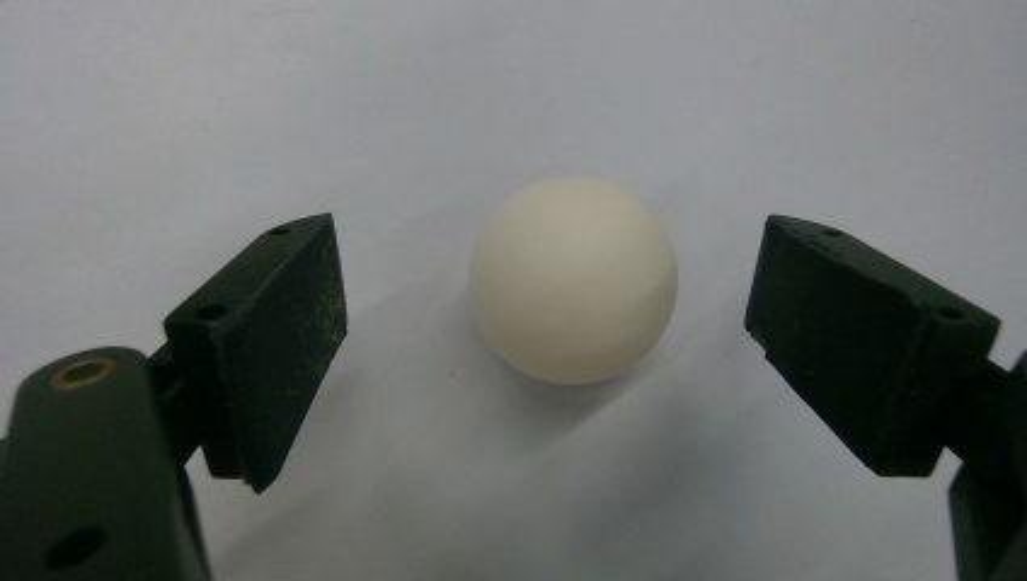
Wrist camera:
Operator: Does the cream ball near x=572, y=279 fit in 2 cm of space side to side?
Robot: no
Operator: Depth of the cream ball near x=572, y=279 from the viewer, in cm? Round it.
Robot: roughly 9 cm
